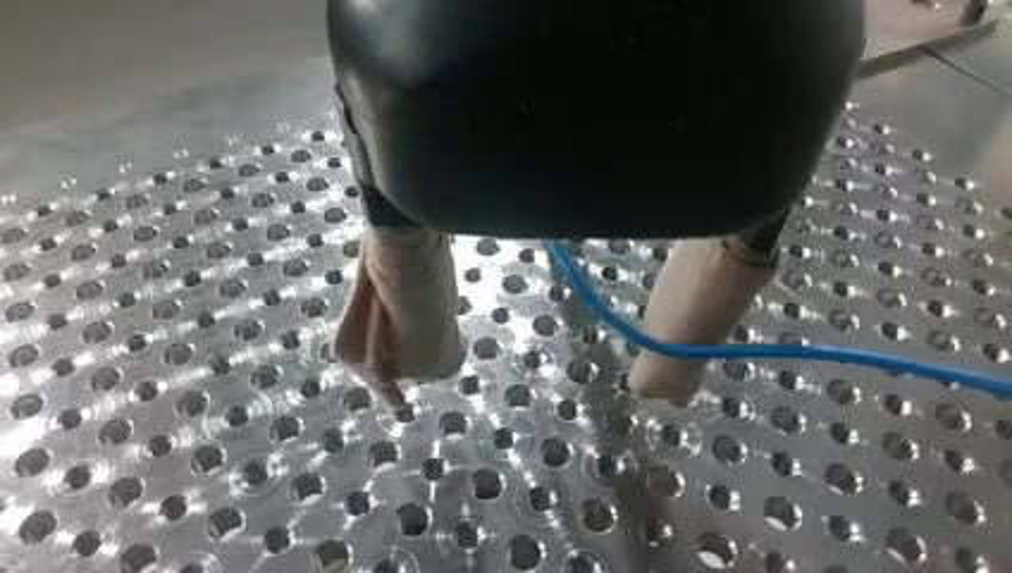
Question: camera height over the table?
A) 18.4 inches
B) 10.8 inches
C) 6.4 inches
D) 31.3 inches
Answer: C) 6.4 inches

